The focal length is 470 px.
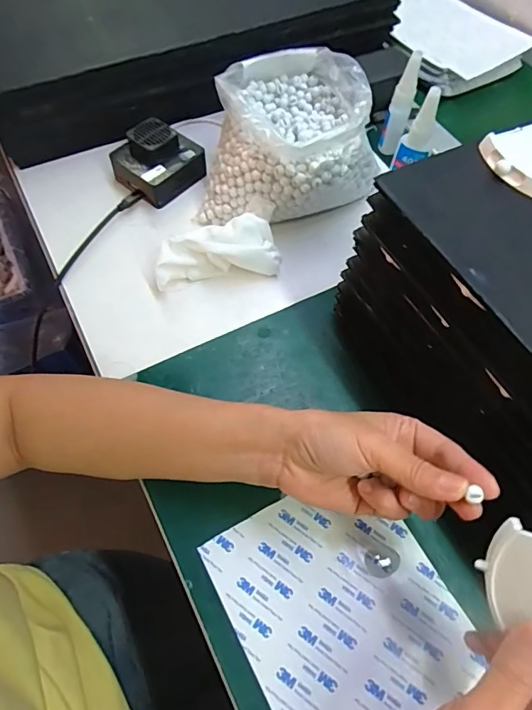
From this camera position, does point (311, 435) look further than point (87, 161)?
No

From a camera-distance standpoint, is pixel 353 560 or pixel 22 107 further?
pixel 22 107

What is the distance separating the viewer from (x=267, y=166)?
0.428 metres

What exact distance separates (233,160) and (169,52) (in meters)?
0.164

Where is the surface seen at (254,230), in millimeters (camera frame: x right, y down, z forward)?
(-10, -115, 440)

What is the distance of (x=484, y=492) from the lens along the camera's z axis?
0.860 ft

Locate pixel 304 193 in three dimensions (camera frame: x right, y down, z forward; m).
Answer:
(0.036, -0.150, 0.440)

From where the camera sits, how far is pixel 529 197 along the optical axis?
314 mm

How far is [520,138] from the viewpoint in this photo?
33.3cm

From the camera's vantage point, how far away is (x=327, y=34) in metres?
0.574

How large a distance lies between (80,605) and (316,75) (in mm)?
569

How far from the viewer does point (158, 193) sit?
1.612 feet

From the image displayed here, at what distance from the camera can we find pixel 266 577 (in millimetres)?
334

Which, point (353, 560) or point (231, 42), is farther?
point (231, 42)

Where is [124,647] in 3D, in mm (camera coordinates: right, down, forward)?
(-136, 282, 457)

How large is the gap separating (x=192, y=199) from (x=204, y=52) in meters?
0.166

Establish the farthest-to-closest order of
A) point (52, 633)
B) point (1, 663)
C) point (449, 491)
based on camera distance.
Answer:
point (52, 633), point (1, 663), point (449, 491)

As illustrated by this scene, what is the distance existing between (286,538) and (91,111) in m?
0.475

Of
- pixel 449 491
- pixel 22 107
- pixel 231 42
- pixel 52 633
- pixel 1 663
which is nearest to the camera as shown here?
pixel 449 491

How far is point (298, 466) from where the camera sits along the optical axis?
11.75 inches

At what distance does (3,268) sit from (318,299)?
776 millimetres

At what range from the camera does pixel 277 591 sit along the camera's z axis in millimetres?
330

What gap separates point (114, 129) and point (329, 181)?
0.899 ft
